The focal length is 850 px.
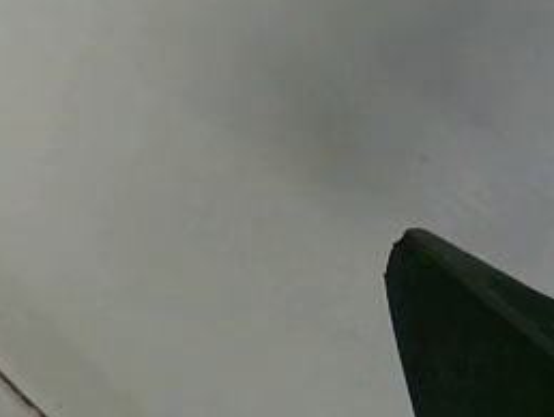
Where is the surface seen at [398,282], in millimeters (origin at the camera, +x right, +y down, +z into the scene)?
(20, 12, 150)

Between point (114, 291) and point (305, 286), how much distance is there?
9.7 centimetres

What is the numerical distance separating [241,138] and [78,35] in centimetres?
8.5

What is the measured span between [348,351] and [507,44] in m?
0.133

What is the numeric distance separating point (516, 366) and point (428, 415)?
1.40 inches

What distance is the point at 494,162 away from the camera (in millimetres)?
289

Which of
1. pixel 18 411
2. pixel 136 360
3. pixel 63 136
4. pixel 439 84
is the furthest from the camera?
pixel 18 411

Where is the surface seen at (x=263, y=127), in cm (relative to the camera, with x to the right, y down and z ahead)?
(-0.6, -3.1, 32.1)

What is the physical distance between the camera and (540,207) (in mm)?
288

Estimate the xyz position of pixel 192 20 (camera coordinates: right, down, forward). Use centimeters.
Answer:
(-3.3, -7.2, 31.9)

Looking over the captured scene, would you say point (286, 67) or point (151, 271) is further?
point (151, 271)

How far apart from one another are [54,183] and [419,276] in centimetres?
27.2

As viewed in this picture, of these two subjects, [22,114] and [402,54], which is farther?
[22,114]

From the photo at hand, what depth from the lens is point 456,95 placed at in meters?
0.286

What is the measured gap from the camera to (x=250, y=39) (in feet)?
1.021

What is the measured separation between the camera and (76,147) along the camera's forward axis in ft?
1.199

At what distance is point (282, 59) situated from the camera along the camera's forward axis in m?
0.308

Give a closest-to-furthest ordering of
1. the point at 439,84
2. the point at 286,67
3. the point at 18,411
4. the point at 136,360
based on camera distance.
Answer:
the point at 439,84
the point at 286,67
the point at 136,360
the point at 18,411

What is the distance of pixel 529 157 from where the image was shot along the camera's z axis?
28.4 centimetres

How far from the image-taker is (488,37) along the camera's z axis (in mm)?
275

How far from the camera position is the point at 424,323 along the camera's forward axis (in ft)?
0.449

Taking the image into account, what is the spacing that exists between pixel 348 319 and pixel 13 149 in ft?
0.560
